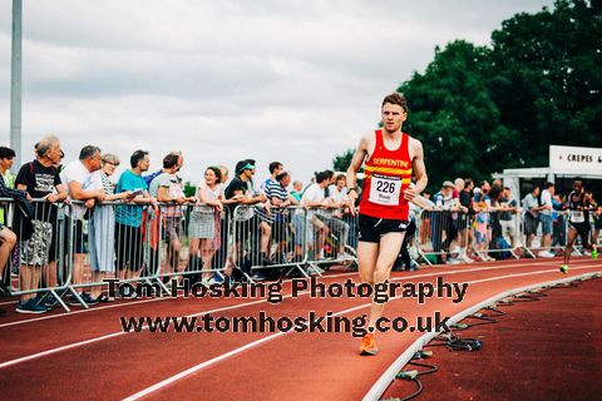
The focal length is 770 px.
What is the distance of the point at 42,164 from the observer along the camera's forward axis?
10106 mm

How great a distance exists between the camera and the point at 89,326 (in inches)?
342

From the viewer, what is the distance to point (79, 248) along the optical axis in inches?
412

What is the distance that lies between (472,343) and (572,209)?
12.2 meters

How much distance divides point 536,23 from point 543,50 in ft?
7.46

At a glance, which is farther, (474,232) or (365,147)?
(474,232)

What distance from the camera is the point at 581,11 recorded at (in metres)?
56.2

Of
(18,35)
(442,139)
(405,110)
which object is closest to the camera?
(405,110)

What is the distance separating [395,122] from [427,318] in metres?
3.13

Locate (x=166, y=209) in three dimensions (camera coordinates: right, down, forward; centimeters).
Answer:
(-211, 15, 1202)

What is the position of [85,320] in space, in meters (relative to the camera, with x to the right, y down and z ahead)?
(-2.59, 1.44, 9.18)

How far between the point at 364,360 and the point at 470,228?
1407cm

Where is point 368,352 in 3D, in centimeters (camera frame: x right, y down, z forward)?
(62, 142, 716)

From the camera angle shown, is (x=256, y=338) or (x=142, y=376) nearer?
(x=142, y=376)

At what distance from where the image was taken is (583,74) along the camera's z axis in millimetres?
55782

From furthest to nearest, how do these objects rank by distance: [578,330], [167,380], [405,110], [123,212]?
[123,212] > [578,330] > [405,110] > [167,380]

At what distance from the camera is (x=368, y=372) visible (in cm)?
643

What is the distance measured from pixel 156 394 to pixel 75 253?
5236 mm

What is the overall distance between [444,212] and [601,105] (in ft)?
129

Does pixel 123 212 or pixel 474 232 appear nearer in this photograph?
pixel 123 212

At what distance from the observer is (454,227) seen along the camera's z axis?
19698 millimetres

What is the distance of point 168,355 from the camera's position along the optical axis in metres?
7.08

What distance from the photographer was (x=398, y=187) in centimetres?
726
